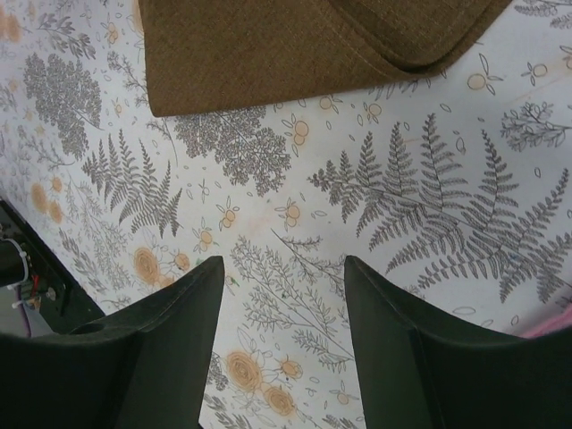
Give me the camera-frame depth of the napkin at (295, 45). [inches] 8.9
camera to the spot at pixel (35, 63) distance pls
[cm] 40.0
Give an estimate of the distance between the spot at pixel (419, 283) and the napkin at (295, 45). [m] 0.173
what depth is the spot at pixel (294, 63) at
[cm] 23.0
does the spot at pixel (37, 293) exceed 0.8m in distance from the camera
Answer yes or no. no
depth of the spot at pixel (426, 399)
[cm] 6.3
